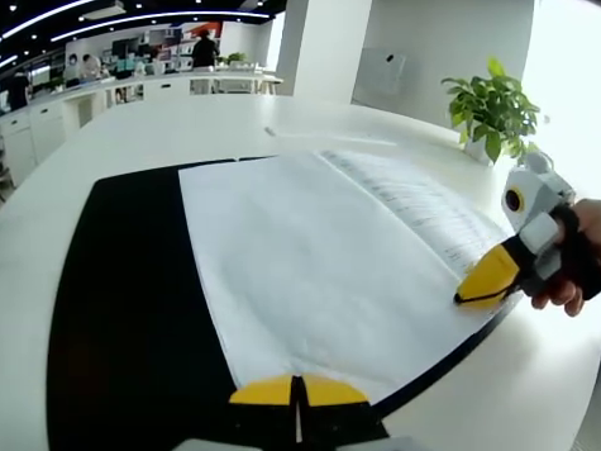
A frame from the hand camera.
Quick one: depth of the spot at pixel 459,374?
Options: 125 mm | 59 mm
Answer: 125 mm
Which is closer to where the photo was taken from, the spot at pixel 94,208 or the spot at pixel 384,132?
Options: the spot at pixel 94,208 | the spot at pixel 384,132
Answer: the spot at pixel 94,208
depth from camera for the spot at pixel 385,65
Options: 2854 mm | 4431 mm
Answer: 2854 mm
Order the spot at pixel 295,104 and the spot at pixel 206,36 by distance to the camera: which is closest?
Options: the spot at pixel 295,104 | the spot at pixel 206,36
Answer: the spot at pixel 295,104
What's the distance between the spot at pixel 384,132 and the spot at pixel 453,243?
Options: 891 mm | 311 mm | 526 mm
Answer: 526 mm
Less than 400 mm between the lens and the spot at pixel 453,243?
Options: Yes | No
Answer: Yes
